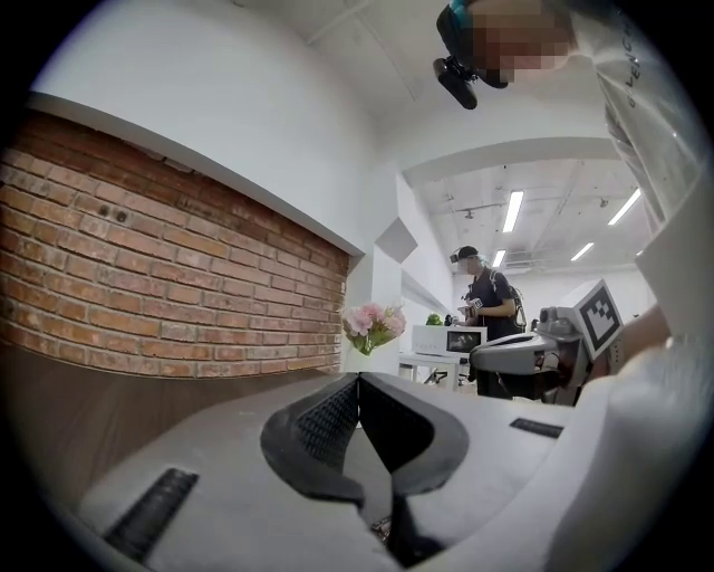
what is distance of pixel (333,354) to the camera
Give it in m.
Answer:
0.927 meters
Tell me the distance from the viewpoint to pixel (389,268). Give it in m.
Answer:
1.166 meters
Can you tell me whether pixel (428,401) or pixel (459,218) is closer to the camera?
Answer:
Pixel (428,401)
